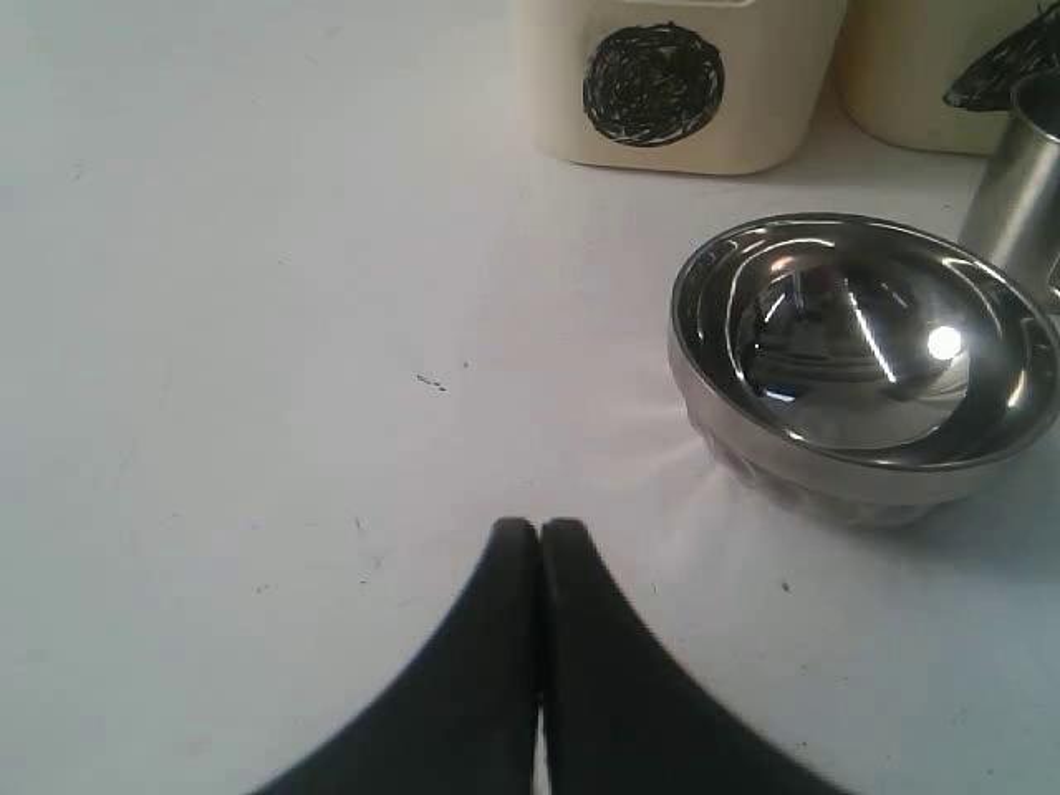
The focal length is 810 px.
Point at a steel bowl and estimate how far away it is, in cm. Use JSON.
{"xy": [863, 365], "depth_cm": 27.5}
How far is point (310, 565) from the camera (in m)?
0.268
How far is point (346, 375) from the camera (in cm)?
33.0
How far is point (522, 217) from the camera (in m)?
0.410
